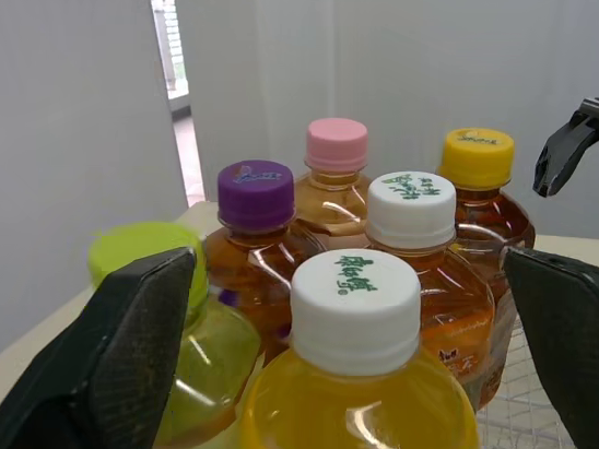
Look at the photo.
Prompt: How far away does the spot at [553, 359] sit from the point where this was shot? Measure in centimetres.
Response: Its depth is about 8.0 centimetres.

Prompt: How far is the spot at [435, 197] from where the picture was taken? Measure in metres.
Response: Somewhere near 0.148 metres.

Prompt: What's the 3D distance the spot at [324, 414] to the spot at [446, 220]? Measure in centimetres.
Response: Approximately 8.6 centimetres.

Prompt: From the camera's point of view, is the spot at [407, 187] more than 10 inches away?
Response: no

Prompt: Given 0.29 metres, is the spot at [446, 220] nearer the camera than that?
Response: yes

